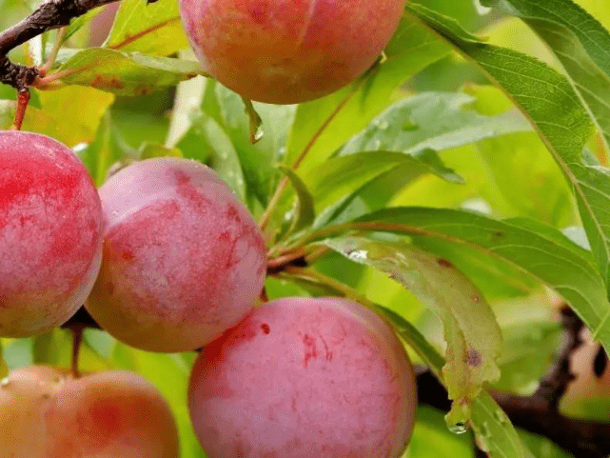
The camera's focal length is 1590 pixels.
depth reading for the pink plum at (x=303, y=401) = 33.9 cm.
